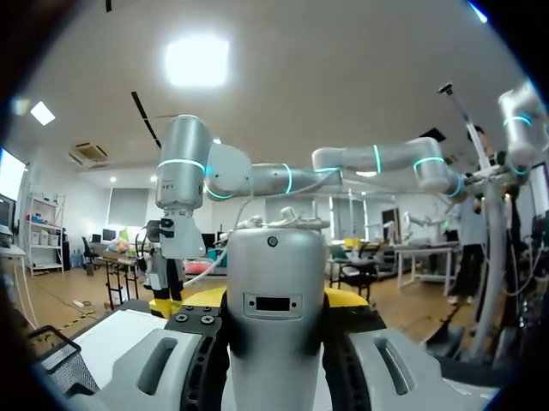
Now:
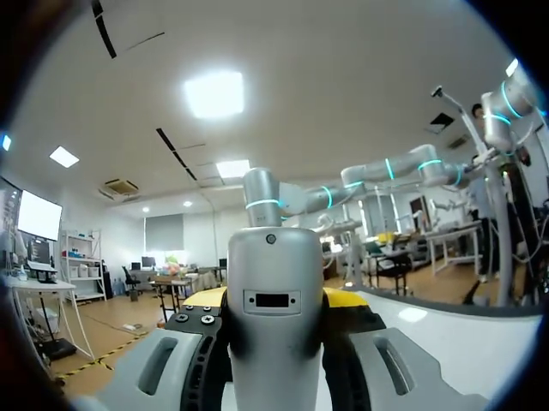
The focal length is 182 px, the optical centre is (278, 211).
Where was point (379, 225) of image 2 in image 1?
[347, 229]
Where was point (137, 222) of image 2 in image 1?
[103, 191]
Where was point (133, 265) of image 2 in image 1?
[94, 236]
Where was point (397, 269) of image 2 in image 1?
[361, 278]
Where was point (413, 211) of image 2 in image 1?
[384, 221]
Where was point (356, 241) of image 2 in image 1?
[321, 242]
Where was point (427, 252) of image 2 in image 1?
[394, 264]
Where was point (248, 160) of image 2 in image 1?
[219, 138]
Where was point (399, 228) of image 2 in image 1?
[367, 235]
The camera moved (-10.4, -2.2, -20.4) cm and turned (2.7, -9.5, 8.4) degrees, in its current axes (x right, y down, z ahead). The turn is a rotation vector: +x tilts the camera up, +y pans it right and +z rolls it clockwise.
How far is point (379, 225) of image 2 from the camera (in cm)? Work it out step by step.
Match in image 1: (347, 229)
Lens distortion: too large to triangulate
Depth: about 438.5 cm
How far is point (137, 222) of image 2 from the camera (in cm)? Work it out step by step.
Match in image 1: (103, 191)
Lens distortion: too large to triangulate
Depth: about 439.7 cm
